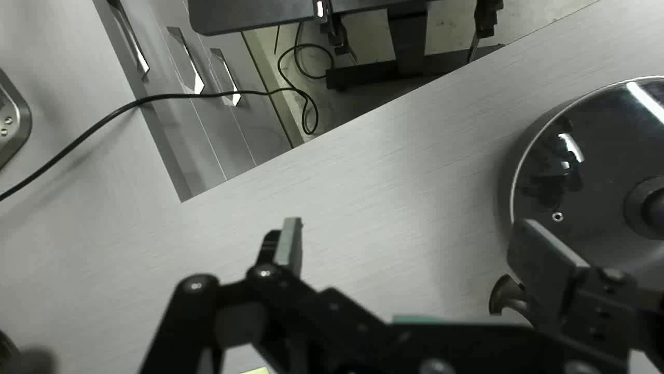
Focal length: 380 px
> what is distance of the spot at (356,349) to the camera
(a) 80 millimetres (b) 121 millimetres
(a) 80 millimetres
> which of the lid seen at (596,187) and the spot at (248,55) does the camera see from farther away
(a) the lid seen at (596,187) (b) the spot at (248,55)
(b) the spot at (248,55)
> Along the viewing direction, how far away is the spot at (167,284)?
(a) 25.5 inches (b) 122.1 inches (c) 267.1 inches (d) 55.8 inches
(a) 25.5 inches
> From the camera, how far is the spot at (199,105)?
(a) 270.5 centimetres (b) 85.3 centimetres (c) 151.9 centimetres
(b) 85.3 centimetres
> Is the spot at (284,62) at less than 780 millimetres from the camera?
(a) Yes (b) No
(b) No
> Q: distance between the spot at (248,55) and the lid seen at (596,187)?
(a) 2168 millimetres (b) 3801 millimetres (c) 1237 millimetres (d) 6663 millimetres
(c) 1237 millimetres
